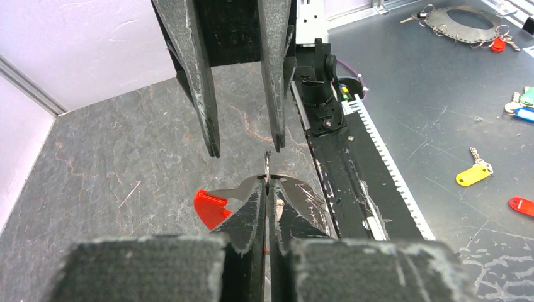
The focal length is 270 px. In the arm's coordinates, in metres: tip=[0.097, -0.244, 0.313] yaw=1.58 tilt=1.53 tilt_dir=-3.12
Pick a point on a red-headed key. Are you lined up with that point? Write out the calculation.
Red-headed key: at (521, 204)
Where the gripper would land if lowered straight down: (328, 288)
Error right in the image: about 0.283 m
Error up in the image: about 0.092 m
Image right, in the arm's axes = (cos(yaw), sin(yaw)) = (cos(1.58), sin(1.58)) = (-0.009, 1.000)
Image up, in the arm's axes = (-sin(yaw), cos(yaw)) = (-1.000, -0.009)
Move = error right * image right + error up * image up = 0.283 * (-0.009, 1.000) + 0.092 * (-1.000, -0.009) = (-0.095, 0.282) m
New position = tip + move = (0.097, -0.244) + (-0.095, 0.282) = (0.002, 0.038) m
Length of the move = sqrt((-0.095)^2 + 0.282^2) = 0.298 m
Lined up (within 0.02 m)? 0.298 >= 0.02, so no
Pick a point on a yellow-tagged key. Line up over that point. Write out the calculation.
Yellow-tagged key: at (475, 173)
Where the gripper would land if lowered straight down: (328, 288)
Error right in the image: about 0.247 m
Error up in the image: about 0.149 m
Image right, in the arm's axes = (cos(yaw), sin(yaw)) = (cos(1.58), sin(1.58)) = (-0.009, 1.000)
Image up, in the arm's axes = (-sin(yaw), cos(yaw)) = (-1.000, -0.009)
Move = error right * image right + error up * image up = 0.247 * (-0.009, 1.000) + 0.149 * (-1.000, -0.009) = (-0.151, 0.246) m
New position = tip + move = (0.097, -0.244) + (-0.151, 0.246) = (-0.054, 0.002) m
Length of the move = sqrt((-0.151)^2 + 0.246^2) = 0.289 m
Lined up before the move (within 0.02 m)? 0.289 >= 0.02, so no
